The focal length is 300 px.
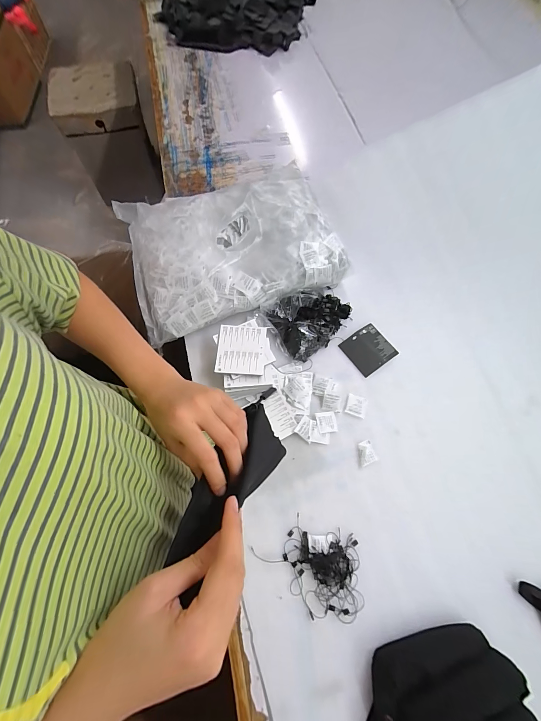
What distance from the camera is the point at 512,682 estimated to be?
1.290 ft

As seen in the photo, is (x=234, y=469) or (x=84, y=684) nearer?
(x=84, y=684)

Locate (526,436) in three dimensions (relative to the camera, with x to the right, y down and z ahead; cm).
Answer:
(51.2, 15.1, 59.2)

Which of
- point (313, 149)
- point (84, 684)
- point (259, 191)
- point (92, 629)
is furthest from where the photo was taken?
point (313, 149)

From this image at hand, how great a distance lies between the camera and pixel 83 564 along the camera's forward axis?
0.197 m

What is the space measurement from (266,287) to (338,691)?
2.182 ft

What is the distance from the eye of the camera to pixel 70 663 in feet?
0.599

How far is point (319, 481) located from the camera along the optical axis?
53.3cm

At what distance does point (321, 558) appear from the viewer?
48.2cm

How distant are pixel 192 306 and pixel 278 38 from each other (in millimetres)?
1297

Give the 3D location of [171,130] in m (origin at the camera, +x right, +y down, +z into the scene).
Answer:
(-0.306, -0.708, 0.914)

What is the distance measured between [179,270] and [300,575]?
23.26 inches

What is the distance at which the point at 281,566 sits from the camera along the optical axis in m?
0.480

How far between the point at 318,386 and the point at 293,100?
1.116 metres

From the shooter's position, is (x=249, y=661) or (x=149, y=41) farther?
(x=149, y=41)

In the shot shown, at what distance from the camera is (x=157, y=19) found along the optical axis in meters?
1.227

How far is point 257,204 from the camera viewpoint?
695 millimetres

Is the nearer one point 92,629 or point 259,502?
point 92,629

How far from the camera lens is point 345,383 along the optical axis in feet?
1.982

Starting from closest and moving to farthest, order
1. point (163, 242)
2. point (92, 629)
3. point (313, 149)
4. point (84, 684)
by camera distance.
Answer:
point (84, 684), point (92, 629), point (163, 242), point (313, 149)

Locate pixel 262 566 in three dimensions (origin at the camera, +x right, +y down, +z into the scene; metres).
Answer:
(-0.013, 0.332, 0.477)

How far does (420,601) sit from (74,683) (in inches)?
19.57

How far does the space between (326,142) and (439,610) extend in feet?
4.225
